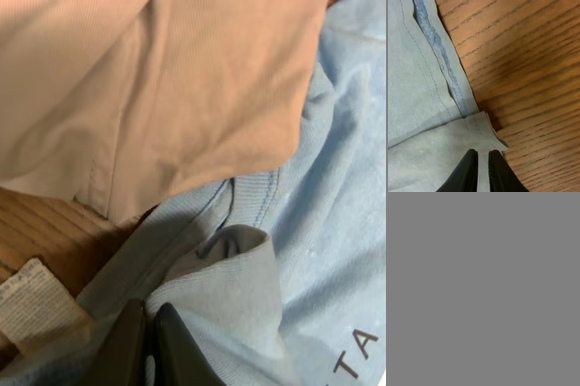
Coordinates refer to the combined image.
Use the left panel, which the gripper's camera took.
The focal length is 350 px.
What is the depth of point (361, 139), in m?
0.159
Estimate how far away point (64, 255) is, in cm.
13.5
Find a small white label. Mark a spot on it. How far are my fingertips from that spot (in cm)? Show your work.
Where the fingertips would meet: pixel (149, 316), depth: about 9.5 cm
Small white label: pixel (28, 304), depth: about 13.2 cm
Forward = object depth - fingertip depth = 13.2 - 9.5 = 3.7 cm
Right of the fingertips: about -4.6 cm
Down from the fingertips: about 0.8 cm
Straight-line distance = sqrt(forward^2 + right^2 + down^2) = sqrt(3.7^2 + (-4.6)^2 + 0.8^2) = 6.0 cm
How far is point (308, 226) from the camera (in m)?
0.151
